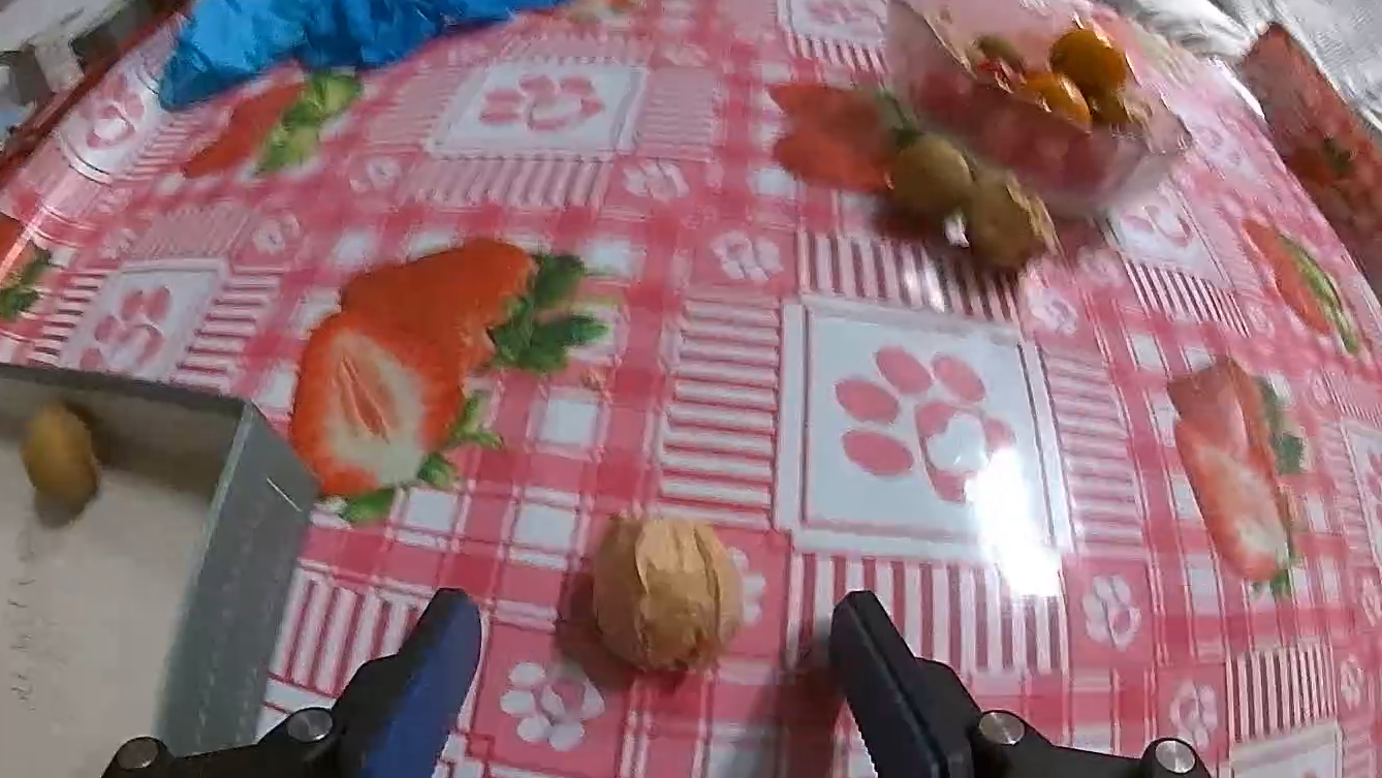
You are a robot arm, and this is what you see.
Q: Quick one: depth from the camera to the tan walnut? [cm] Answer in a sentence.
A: The depth is 10.9 centimeters.
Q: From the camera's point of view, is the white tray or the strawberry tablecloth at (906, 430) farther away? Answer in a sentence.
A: My answer is the strawberry tablecloth.
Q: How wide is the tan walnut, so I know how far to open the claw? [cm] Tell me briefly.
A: Around 2.8 centimeters, I'd say.
